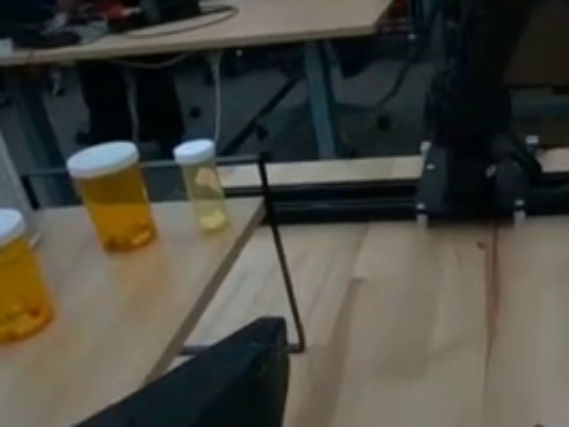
In terms of distance to the camera, which is greater: point (552, 167) or point (410, 395)?
point (552, 167)

Which one is closer up, point (248, 212) or point (483, 115)?
point (248, 212)

How far would I have to move to get from point (501, 102) to point (507, 9) in a straight line, in millimetres?
about 189 millimetres

How far from the camera would you say point (501, 102) is, in millimetres?
about 678 millimetres

Point (380, 277) to point (410, 395), how far, in millimetres?
about 183 millimetres

